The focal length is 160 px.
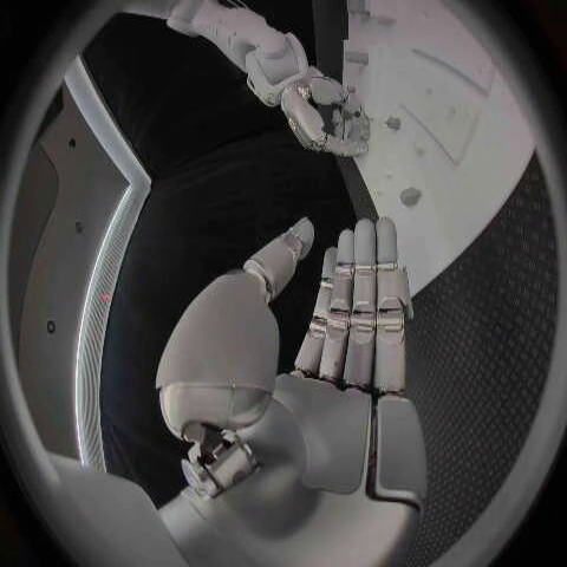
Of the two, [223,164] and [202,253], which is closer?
[202,253]

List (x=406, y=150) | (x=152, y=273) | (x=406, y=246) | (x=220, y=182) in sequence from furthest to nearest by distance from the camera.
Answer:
(x=220, y=182), (x=152, y=273), (x=406, y=246), (x=406, y=150)

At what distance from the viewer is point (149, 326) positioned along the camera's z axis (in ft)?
2.34

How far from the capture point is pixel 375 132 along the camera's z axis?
0.22 m

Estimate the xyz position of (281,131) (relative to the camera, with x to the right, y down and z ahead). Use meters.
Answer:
(-0.054, -1.286, 1.443)

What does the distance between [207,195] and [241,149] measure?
581mm

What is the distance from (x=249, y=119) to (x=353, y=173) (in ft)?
4.82

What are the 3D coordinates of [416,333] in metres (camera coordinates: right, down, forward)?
(0.203, 0.066, 0.199)

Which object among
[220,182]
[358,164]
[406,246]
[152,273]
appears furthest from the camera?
[220,182]

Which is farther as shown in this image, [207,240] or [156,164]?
[156,164]

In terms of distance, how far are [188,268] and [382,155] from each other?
0.98 m

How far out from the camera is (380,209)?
266mm

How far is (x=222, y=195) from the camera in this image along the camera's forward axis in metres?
1.08

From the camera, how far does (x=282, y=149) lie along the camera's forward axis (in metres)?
1.28

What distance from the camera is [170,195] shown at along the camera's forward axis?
46.04 inches

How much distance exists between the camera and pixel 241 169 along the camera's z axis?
1.20 m

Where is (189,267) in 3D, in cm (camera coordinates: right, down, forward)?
(-57.3, -6.6, 84.7)

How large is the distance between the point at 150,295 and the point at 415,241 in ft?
3.94

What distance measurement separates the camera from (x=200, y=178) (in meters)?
1.21

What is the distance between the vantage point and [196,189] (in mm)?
1152

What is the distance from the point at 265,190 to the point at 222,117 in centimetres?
87.9

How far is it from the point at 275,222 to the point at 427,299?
2.831ft

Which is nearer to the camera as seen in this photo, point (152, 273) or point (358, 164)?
point (358, 164)
